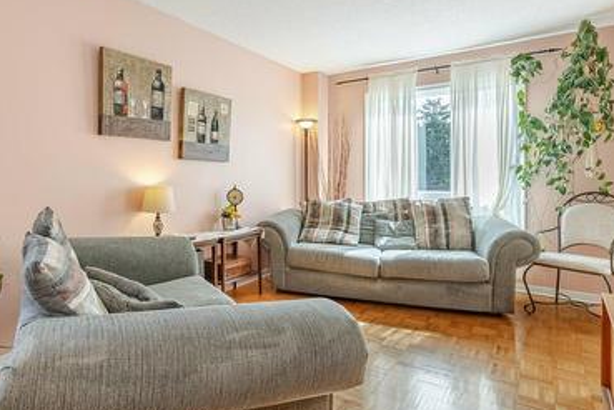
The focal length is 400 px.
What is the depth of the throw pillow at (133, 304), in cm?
127.2
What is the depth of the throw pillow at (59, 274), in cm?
106.7
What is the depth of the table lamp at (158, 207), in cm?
281.6
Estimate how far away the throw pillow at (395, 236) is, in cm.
371.3
